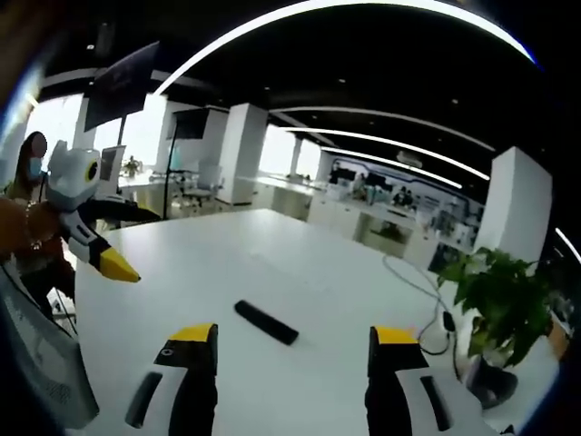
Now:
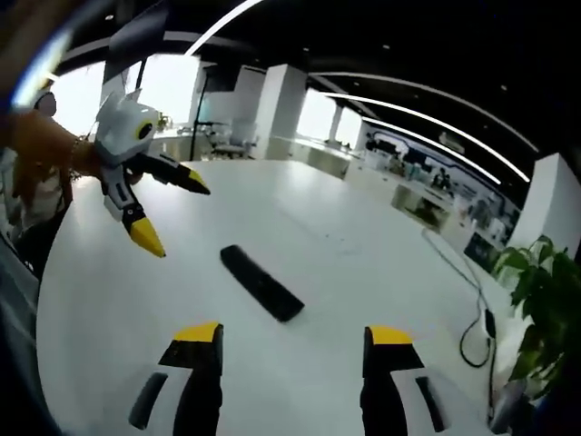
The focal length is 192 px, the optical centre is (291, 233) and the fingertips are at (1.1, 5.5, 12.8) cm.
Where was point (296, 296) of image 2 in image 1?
[289, 326]
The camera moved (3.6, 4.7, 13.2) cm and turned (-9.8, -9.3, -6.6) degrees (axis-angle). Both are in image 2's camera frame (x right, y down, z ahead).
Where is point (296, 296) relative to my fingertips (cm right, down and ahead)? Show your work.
Same point in image 1: (289, 326)
Lens distortion: too large to triangulate
Estimated depth ≈ 26.3 cm
Right of the camera ≈ 0.7 cm
Down from the camera ≈ 8.8 cm
Offset = (right, down, depth) − fingertips = (0.7, 8.8, 26.3) − (1.1, 5.5, 12.8) = (-0.4, 3.3, 13.5) cm
Between the fingers? no
